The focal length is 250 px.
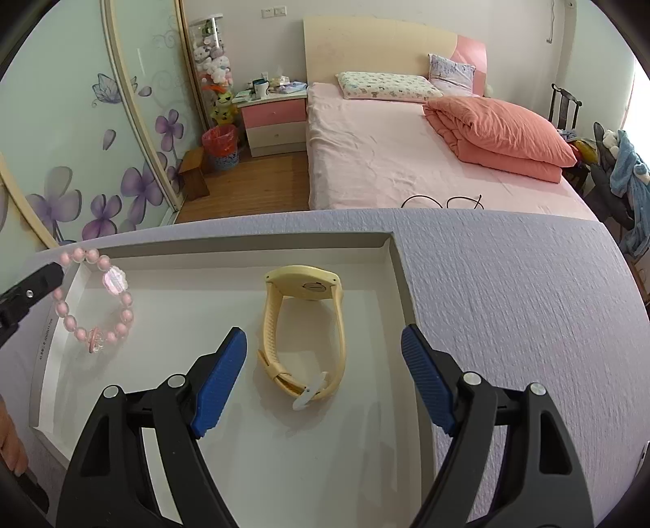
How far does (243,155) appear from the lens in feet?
5.690

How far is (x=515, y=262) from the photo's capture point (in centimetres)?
19.2

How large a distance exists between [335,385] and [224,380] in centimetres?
6.0

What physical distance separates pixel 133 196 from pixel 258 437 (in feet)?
4.413

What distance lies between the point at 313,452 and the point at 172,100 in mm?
1889

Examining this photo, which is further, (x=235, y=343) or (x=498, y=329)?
(x=498, y=329)

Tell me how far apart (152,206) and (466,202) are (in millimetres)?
1506

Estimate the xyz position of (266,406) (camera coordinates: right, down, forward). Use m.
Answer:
(-0.035, 0.087, 0.132)

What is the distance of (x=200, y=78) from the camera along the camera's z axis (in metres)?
1.287

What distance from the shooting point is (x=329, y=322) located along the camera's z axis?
16.5 cm

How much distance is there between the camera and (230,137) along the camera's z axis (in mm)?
1481

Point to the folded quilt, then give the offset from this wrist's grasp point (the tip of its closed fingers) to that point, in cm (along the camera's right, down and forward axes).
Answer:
(500, 132), offset (68.7, -55.0, 56.9)

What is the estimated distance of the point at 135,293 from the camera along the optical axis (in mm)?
180

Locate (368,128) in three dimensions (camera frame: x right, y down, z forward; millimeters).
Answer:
(202, -617, 1012)

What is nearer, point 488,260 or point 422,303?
point 422,303

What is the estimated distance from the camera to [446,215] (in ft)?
0.753

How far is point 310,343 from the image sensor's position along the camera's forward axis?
157 mm

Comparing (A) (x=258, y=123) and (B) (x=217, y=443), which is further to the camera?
(A) (x=258, y=123)
